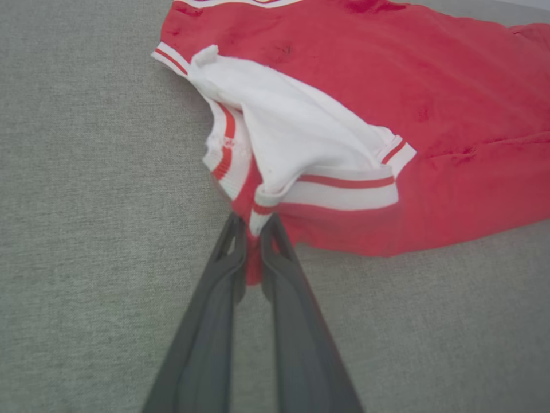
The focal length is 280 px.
**Who's closer to the camera, the spot at pixel (333,27) or the spot at pixel (515,234)?**
The spot at pixel (515,234) is nearer.

**Estimate depth: the spot at pixel (480,163).**
The camera is 8.4 inches from the spot at pixel (480,163).

**Work out whether the spot at pixel (25,47) or the spot at pixel (184,240) is the more distant one.**
The spot at pixel (25,47) is the farther one.

**Checking: how far is the spot at pixel (66,99) from my camera right now?**
That's 7.0 inches.

**What's the depth of the spot at pixel (486,345) in this frame?**
It's about 7.1 inches away.

**dist the spot at pixel (486,345) to the spot at pixel (66,99)?**
Approximately 12.5 inches.

